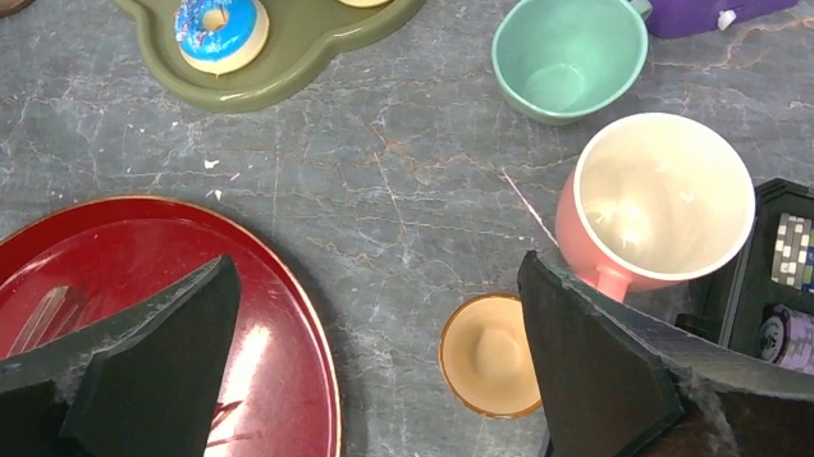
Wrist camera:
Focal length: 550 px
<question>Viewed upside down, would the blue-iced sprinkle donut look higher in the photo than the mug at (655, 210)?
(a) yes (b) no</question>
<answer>b</answer>
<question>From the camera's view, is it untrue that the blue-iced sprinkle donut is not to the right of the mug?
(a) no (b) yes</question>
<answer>a</answer>
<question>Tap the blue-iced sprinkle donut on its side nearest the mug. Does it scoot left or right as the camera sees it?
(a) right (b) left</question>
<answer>b</answer>
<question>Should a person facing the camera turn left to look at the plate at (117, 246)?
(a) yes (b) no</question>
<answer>b</answer>
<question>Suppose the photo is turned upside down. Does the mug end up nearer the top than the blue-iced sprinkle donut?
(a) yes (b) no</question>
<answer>a</answer>
